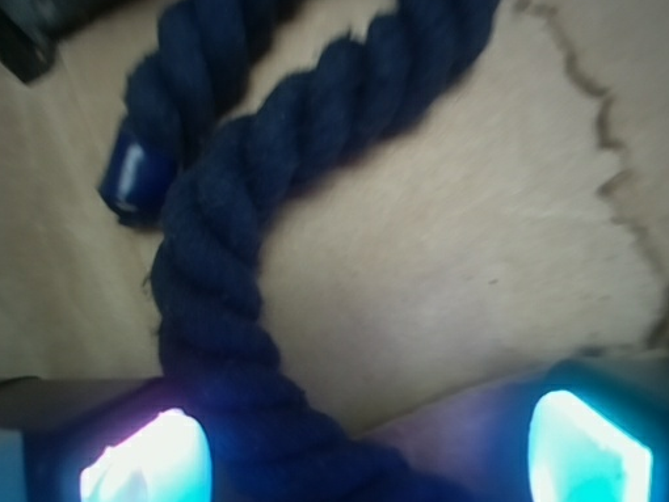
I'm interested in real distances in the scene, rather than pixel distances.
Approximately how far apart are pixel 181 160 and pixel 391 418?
6.0cm

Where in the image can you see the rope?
[272, 367]

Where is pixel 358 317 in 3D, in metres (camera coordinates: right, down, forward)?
(0.004, 0.012, 0.078)

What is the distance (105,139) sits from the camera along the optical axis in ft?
0.289

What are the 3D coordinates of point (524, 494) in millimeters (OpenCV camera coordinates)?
(33, 43, 72)

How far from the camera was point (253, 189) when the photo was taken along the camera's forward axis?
7.2 cm

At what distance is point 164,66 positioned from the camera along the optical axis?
0.247 ft

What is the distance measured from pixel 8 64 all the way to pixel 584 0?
12.2 centimetres

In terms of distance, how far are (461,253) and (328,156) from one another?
1.15 inches

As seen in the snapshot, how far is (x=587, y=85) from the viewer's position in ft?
0.258

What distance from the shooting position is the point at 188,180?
73mm

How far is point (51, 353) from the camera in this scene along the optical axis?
0.083m

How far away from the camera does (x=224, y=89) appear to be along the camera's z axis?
0.264 ft

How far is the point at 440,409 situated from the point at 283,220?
1.74 inches

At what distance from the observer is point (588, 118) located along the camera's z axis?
0.255 ft
